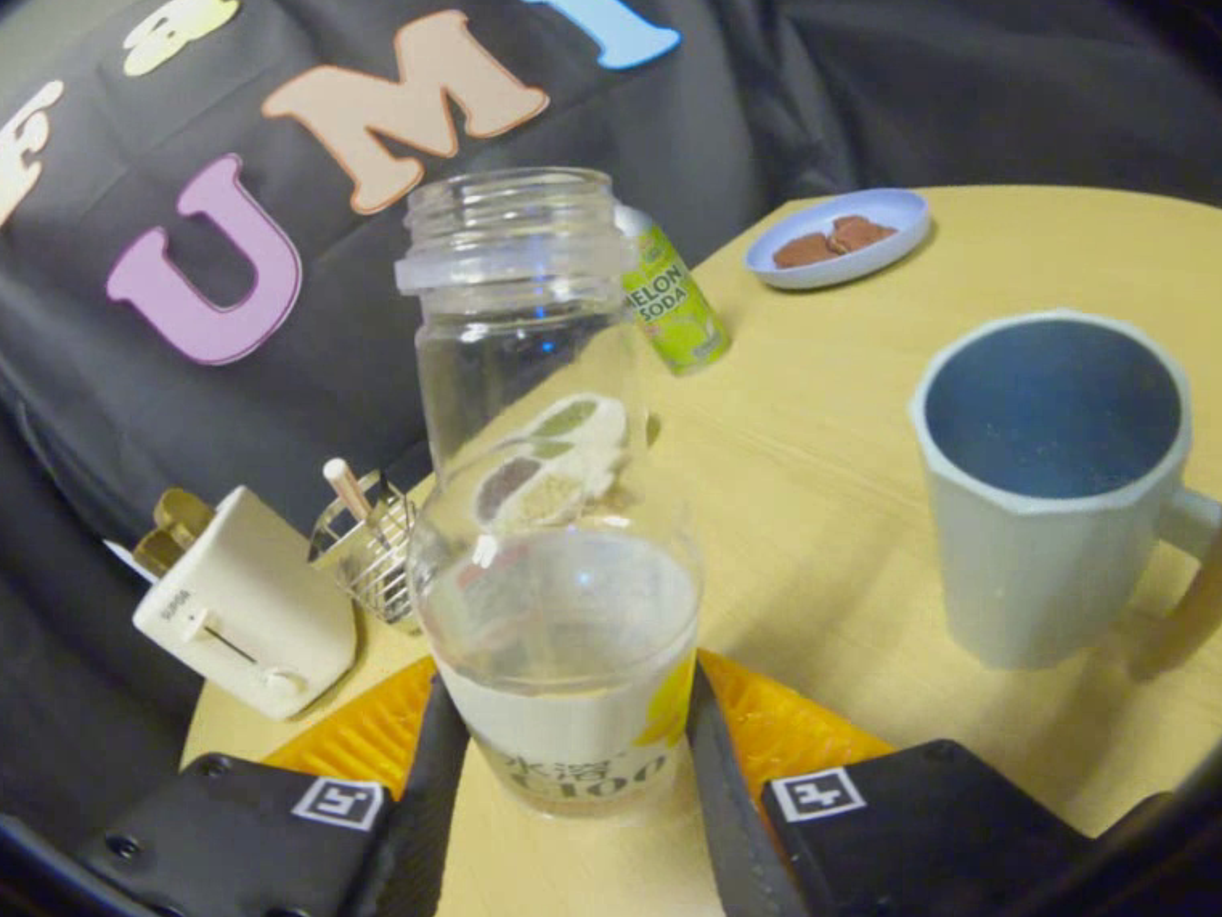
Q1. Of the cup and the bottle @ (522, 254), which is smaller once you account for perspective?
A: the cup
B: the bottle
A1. B

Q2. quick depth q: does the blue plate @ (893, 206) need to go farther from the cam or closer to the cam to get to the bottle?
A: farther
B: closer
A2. B

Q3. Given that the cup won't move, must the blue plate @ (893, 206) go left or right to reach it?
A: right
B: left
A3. B

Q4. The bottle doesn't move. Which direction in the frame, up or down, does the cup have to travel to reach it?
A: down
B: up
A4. B

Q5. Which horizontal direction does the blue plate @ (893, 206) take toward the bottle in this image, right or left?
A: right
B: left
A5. B

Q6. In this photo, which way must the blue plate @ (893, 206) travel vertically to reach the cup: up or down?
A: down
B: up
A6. A

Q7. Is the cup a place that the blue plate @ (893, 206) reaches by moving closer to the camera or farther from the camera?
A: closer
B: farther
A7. A

